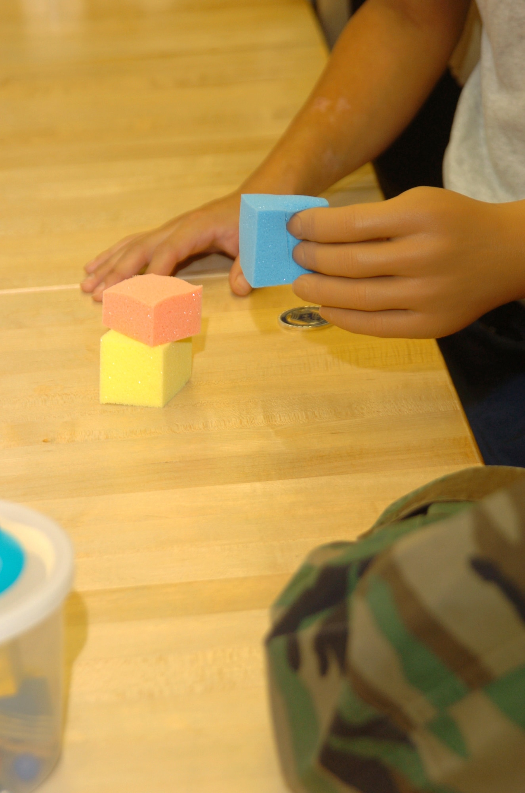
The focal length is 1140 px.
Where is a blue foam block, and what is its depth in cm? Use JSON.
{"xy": [270, 237], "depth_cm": 68.1}
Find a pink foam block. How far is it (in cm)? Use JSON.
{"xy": [153, 308], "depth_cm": 67.9}
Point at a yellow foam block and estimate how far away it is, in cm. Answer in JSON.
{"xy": [142, 370], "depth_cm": 69.9}
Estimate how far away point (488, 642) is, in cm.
44.6
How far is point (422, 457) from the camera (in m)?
0.671
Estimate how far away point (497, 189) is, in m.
0.894
